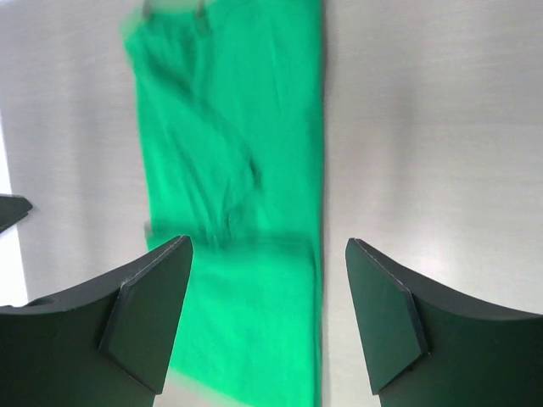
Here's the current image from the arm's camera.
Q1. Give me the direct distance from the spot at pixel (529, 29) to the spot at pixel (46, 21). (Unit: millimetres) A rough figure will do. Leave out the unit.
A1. 542

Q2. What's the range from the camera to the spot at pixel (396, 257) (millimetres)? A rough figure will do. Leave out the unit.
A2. 256

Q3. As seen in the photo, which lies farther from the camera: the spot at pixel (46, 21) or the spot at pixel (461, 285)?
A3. spot at pixel (46, 21)

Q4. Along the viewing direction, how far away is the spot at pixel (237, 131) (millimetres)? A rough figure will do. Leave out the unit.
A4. 308

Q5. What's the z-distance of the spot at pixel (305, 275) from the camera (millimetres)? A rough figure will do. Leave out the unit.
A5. 297

